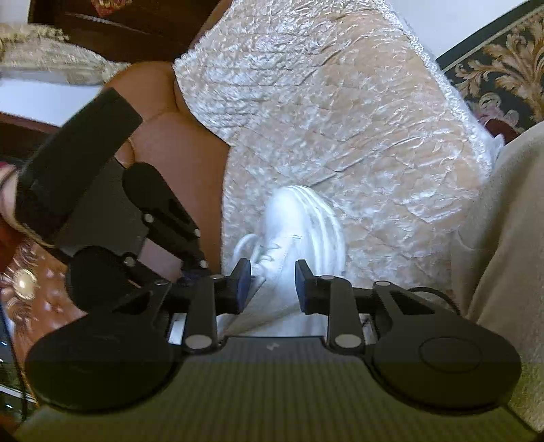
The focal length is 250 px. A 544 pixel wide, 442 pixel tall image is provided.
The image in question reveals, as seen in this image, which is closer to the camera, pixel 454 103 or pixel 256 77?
pixel 454 103

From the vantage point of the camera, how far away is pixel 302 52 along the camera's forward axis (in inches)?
17.76

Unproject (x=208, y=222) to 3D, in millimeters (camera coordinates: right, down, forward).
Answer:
(-161, 16, 602)

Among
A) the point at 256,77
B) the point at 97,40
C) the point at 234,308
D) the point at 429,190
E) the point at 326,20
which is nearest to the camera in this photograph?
the point at 234,308

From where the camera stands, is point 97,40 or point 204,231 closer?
point 204,231

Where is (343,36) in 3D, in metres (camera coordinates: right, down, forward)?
(0.125, -0.327, 0.368)

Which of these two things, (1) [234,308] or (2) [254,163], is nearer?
(1) [234,308]

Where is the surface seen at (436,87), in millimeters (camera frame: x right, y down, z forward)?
(213, -170, 255)

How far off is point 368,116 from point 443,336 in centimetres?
31.6

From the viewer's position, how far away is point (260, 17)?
43.7 centimetres

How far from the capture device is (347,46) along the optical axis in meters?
0.360

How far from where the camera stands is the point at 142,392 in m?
0.037

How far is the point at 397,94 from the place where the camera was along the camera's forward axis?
0.281m

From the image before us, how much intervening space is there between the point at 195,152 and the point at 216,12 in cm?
51.5

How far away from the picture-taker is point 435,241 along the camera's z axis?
21.4cm

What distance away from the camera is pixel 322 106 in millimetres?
388

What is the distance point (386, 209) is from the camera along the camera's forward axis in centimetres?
26.5

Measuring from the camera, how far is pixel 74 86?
113.2cm

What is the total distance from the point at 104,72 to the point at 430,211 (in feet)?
6.229

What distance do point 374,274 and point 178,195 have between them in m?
0.512

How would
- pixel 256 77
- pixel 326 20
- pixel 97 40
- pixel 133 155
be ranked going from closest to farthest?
pixel 326 20 → pixel 256 77 → pixel 133 155 → pixel 97 40

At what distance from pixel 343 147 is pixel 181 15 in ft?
6.246

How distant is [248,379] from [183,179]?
2.102 feet
